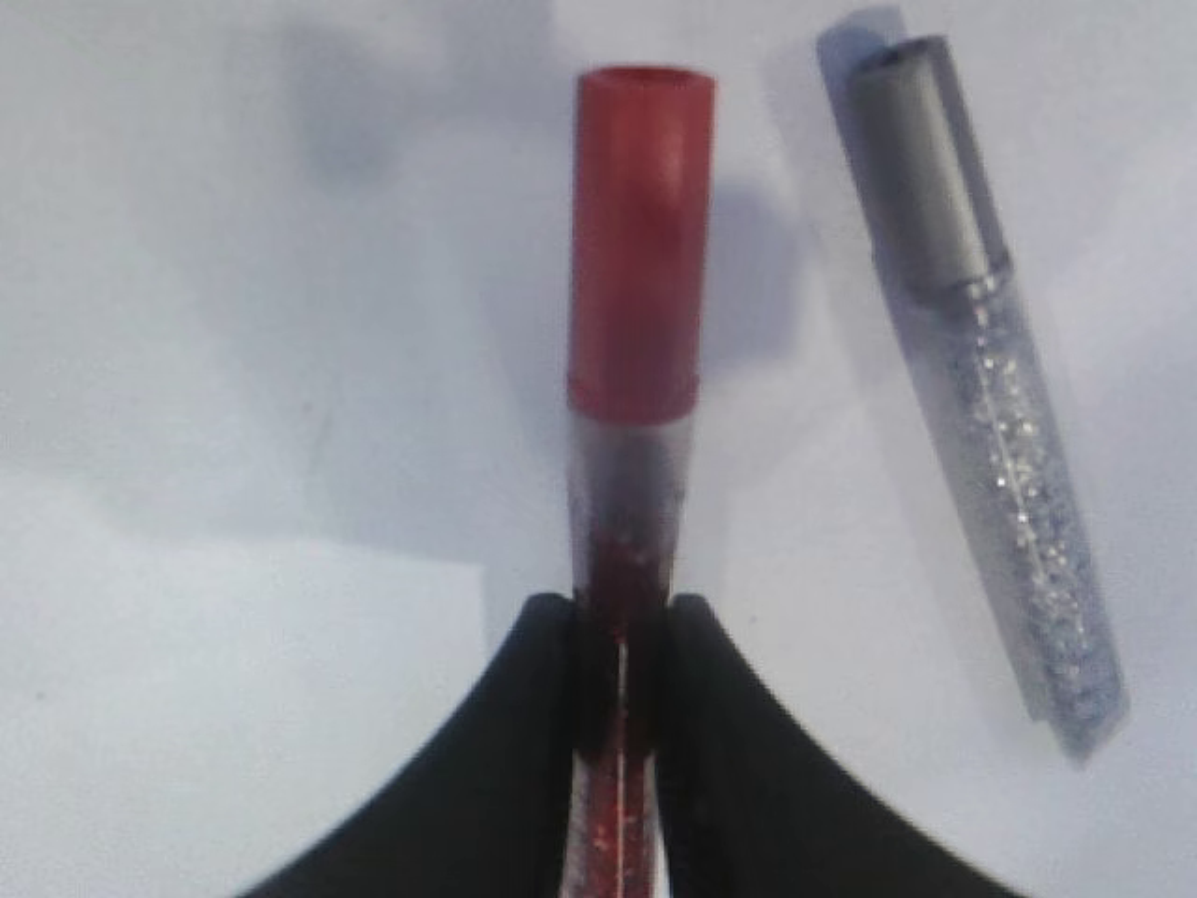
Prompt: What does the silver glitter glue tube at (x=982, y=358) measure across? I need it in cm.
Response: 1.8

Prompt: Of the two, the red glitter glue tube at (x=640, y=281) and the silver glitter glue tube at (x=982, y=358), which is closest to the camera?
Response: red glitter glue tube

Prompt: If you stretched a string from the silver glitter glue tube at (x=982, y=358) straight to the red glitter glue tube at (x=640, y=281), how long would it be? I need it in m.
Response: 0.064

